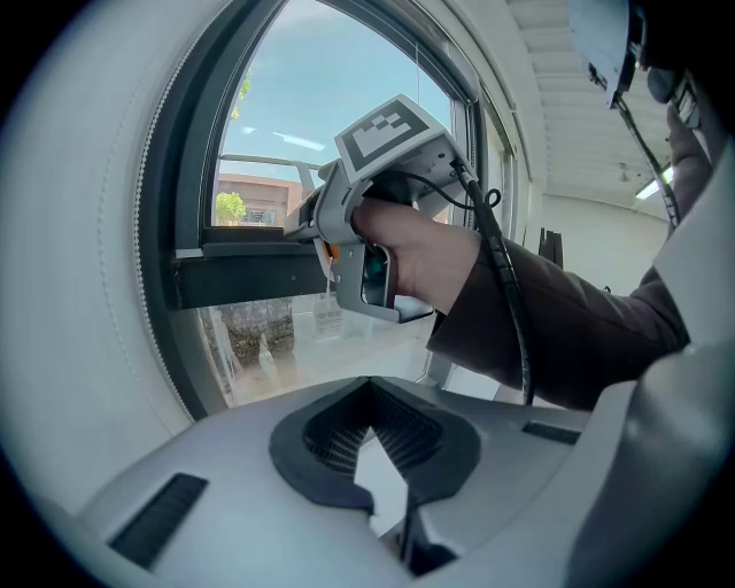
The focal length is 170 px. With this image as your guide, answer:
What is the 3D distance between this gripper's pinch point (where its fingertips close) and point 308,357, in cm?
34.9

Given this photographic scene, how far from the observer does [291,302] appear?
0.332 m

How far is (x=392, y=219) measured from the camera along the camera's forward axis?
0.125 meters

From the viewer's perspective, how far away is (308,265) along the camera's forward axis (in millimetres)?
268

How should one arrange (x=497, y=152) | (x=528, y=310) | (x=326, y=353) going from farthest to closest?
(x=497, y=152) > (x=326, y=353) > (x=528, y=310)

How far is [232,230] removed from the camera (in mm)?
195

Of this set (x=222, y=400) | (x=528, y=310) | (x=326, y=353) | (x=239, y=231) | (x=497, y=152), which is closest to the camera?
(x=528, y=310)

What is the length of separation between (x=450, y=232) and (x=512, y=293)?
63 millimetres

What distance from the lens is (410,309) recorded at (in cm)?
13.7

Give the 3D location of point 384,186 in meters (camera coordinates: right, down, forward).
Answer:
(0.014, -0.089, 0.130)

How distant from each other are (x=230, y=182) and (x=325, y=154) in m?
0.193

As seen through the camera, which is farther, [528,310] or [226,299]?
[226,299]

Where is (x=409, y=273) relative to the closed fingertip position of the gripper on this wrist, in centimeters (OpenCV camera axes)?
(2.5, -6.9, 2.2)

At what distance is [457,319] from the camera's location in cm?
12.1

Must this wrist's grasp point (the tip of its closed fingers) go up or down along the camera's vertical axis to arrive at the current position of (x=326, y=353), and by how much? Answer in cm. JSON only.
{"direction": "down", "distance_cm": 10.3}

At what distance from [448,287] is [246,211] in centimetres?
31.4

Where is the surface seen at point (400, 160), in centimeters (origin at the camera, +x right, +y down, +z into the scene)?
(2.3, -9.5, 10.5)

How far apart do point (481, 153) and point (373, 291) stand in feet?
2.852

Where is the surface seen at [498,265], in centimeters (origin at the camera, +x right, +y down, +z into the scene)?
(9.2, -2.0, 10.4)

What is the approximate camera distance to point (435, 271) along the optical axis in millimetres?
124

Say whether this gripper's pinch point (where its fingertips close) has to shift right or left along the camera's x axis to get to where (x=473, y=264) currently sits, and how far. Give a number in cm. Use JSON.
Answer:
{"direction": "right", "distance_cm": 6.8}

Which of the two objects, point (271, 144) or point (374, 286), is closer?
point (374, 286)

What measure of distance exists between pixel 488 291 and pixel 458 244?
0.132ft

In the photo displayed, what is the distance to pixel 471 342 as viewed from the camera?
12.1cm

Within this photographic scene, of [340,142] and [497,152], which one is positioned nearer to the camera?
[340,142]

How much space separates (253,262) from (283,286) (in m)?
0.058

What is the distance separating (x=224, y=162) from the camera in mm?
192
